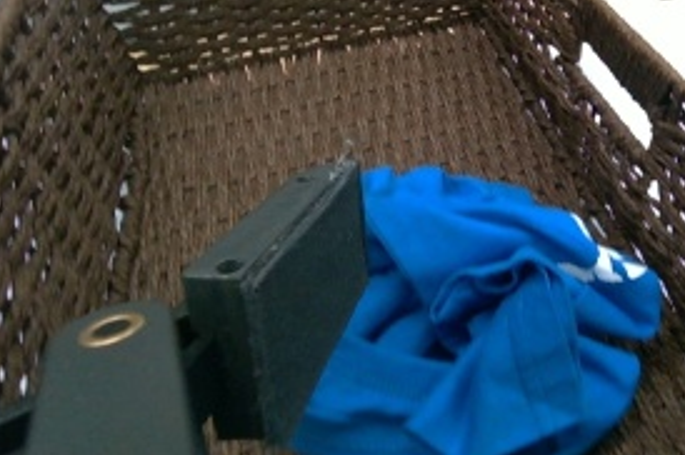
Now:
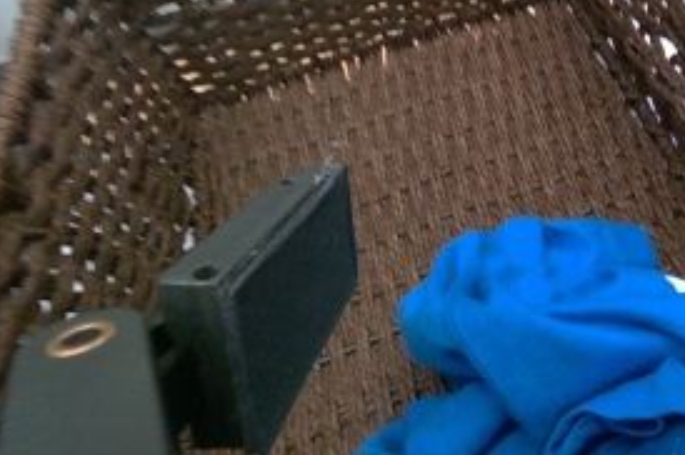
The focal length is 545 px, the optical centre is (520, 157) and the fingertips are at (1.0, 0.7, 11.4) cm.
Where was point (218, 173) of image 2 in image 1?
[156, 138]
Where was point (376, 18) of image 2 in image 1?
[315, 23]
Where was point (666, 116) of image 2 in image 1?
[552, 109]
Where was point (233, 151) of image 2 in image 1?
[172, 121]
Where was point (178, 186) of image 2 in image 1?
[117, 145]
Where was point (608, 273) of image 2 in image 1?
[490, 198]
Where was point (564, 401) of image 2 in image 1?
[447, 269]
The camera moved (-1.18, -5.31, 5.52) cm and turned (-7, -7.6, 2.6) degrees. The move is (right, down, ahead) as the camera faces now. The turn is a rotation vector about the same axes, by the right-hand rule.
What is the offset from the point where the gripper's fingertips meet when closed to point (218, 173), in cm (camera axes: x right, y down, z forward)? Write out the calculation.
In image 1: (156, 138)
Lens distortion: small
Corrected for the turn = (156, 138) rotated by (7, 7.6, -2.6) degrees = (248, 89)
Disparity in y = 89 - 173 = -84 px
Pixels from centre = 89 - 157 = -68 px
Depth = (focal length * move down - pixels from centre * move ahead) / disparity = (545 * (-5.31) - (-68) * 5.52) / (-84) = (-2893.95 - (-375.36)) / (-84) = -2518.59 / (-84) = 30.0 cm
Right of the camera ≈ -16.8 cm
Down from the camera ≈ 0.9 cm
Offset = (right, down, depth) - fingertips = (-16.8, 0.9, 30.0) - (1.0, 0.7, 11.4) = (-17.8, 0.2, 18.6) cm
Between the fingers? no
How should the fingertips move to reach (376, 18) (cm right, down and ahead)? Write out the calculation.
In image 1: (315, 23)
Lens distortion: small
Corrected for the turn = (315, 23) rotated by (7, 7.6, -2.6) degrees = (381, -35)
Disparity in y = -35 - 18 = -53 px
Pixels from centre = -35 - 157 = -192 px
Depth = (focal length * move down - pixels from centre * move ahead) / disparity = (545 * (-5.31) - (-192) * 5.52) / (-53) = (-2893.95 - (-1059.84)) / (-53) = -1834.11 / (-53) = 34.6 cm
Right of the camera = (x - centre x) * depth / focal length = (376 - 520) * 34.6 / 545 = -9.1 cm
Down from the camera = (y - centre y) * depth / focal length = (18 - 157) * 34.6 / 545 = -8.8 cm
Offset = (right, down, depth) - fingertips = (-9.1, -8.8, 34.6) - (1.0, 0.7, 11.4) = (-10.1, -9.5, 23.2) cm
Between the fingers? no
